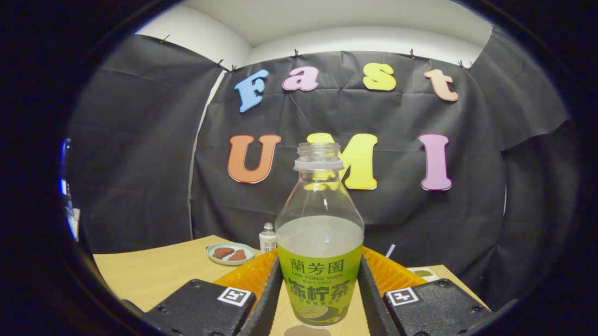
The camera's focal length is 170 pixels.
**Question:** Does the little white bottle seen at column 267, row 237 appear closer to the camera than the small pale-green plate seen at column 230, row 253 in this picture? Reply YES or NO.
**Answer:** YES

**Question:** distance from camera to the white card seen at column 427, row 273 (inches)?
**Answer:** roughly 14.8 inches

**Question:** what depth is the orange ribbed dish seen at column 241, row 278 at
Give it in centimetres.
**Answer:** roughly 8.5 centimetres

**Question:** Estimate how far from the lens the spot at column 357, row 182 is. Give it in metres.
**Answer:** roughly 0.729 metres

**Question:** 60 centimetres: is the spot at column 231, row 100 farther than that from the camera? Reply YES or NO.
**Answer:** YES

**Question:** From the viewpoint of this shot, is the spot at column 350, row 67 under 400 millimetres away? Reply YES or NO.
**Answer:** NO

